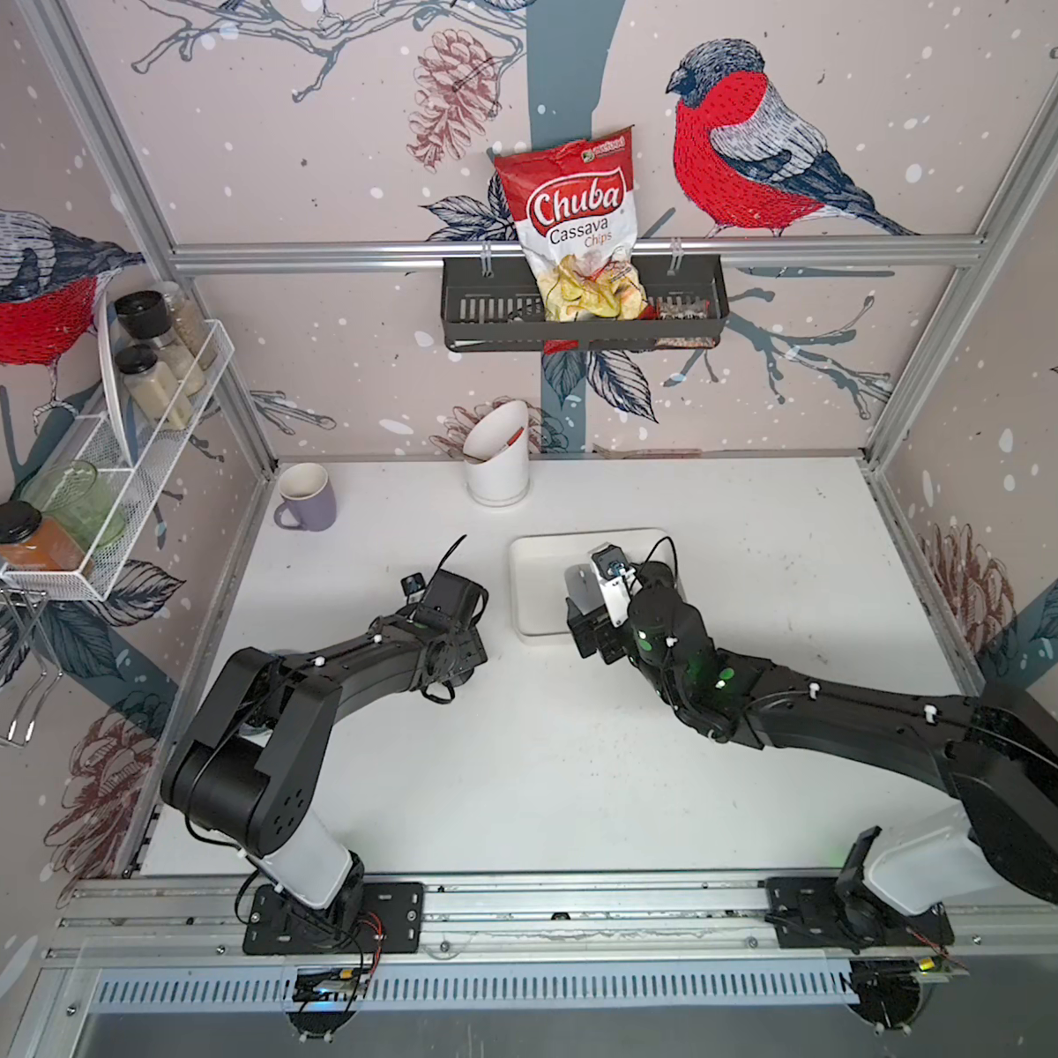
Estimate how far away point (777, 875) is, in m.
0.77
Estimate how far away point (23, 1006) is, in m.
0.70
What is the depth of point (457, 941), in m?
0.73
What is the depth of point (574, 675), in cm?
94.4
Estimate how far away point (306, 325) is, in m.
1.06
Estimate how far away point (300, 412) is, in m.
1.19
